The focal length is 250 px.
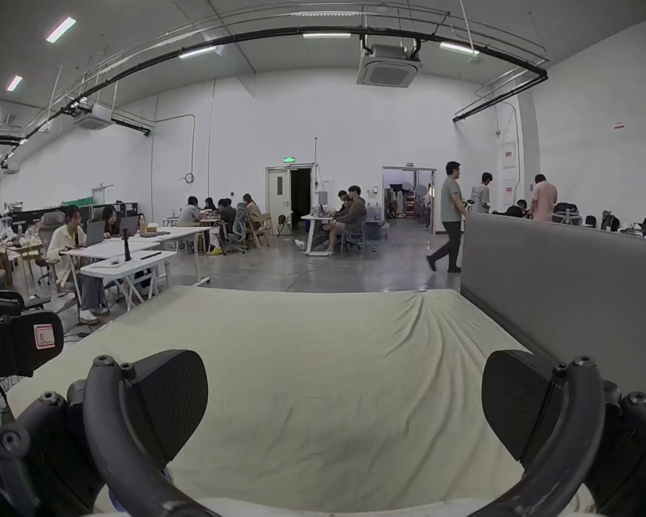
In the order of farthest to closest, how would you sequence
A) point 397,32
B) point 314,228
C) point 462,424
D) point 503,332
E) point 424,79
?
point 424,79 → point 314,228 → point 397,32 → point 503,332 → point 462,424

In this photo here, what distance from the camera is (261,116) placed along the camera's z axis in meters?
6.679

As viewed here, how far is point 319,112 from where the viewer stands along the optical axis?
6559 millimetres

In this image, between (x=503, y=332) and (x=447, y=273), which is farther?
(x=447, y=273)

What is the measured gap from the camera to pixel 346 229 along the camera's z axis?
4.450m

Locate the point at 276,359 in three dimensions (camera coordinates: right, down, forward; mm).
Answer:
(-178, 385, 885)

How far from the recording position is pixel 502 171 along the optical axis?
20.967 feet

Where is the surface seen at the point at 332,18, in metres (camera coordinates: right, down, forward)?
(0.067, -5.083, 3.543)

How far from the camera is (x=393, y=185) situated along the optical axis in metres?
7.458

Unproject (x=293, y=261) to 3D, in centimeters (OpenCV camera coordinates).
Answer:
(-53.4, 5.5, 448.0)

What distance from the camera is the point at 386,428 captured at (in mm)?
545

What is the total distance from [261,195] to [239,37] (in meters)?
4.885

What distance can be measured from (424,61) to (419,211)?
15.807 feet

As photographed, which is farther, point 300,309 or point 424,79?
point 424,79

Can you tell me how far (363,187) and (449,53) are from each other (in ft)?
15.640

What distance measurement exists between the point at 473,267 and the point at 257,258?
13.307 ft

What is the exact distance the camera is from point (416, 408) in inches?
23.69

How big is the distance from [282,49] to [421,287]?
683.4 cm

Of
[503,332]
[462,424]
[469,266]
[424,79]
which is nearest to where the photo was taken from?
[462,424]

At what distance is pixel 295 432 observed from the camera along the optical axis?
0.553 m

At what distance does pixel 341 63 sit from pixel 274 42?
222.2 centimetres

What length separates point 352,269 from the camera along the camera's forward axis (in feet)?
13.061
